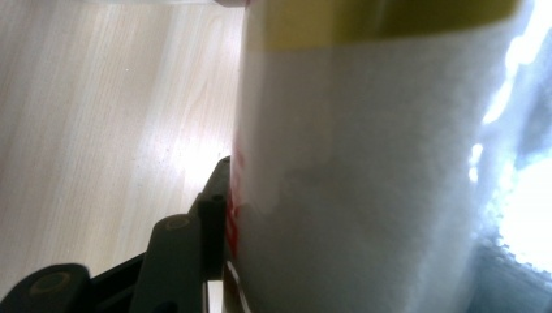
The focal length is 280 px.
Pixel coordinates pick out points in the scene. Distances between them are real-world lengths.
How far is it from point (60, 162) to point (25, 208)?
26 millimetres

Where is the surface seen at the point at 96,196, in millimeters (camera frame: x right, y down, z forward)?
(-108, 24, 170)

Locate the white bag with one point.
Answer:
[365,181]

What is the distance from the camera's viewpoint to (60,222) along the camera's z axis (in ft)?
0.490

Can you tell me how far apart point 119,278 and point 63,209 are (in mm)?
116

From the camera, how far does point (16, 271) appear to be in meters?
0.131

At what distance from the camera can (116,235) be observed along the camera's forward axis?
19.0cm

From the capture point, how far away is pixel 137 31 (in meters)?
0.185

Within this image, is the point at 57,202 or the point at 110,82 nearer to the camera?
the point at 57,202

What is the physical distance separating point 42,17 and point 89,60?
0.028 metres

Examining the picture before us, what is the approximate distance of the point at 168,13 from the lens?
21.4cm

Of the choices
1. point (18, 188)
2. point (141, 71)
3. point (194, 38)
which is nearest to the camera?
point (18, 188)

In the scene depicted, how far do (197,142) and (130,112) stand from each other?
9.7 cm

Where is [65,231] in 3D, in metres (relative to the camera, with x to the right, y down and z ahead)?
(-0.114, 0.041, 0.153)

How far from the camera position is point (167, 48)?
0.715ft

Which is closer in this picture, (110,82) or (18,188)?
(18,188)

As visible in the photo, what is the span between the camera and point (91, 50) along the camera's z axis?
154mm

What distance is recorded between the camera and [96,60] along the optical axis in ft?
0.519
